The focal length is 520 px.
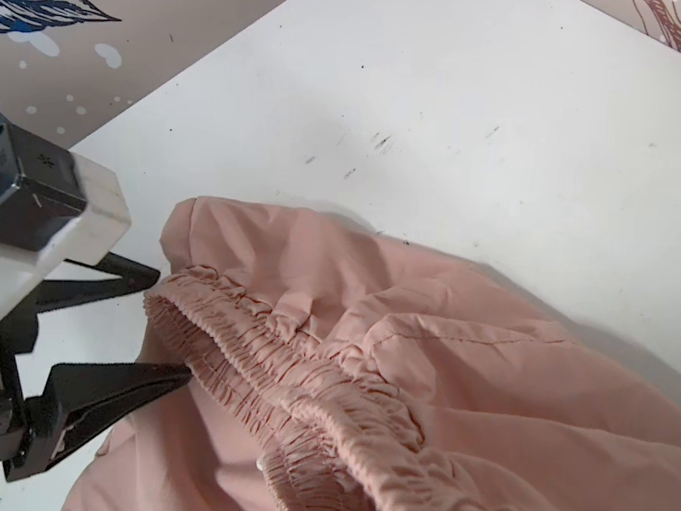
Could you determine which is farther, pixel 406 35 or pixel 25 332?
pixel 406 35

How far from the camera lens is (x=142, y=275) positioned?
338mm

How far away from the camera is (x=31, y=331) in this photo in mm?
269

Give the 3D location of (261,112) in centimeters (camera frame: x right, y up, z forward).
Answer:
(-6.6, 11.9, 49.2)

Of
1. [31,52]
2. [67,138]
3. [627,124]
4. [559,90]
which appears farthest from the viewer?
[67,138]

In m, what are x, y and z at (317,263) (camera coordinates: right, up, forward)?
(-0.012, -0.005, 0.349)

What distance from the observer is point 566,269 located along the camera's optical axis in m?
0.314

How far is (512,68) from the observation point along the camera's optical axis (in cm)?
41.9

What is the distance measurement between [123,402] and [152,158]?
268 mm

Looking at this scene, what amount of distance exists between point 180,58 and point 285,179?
10.91 inches

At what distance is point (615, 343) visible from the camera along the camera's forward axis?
0.921 feet

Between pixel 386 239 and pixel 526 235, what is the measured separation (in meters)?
0.096

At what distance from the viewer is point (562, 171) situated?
35.2 centimetres

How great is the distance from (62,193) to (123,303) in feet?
0.760

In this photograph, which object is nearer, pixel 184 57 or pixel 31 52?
pixel 31 52

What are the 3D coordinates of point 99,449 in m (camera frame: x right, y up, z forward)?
(-0.139, -0.109, 0.336)

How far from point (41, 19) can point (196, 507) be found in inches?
18.27

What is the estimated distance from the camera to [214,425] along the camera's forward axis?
309 mm

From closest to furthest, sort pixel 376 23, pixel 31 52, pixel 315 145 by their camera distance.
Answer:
1. pixel 315 145
2. pixel 376 23
3. pixel 31 52

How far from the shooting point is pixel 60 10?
0.555 metres

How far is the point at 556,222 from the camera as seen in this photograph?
334mm

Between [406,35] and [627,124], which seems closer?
[627,124]

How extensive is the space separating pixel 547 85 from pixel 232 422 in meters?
0.325
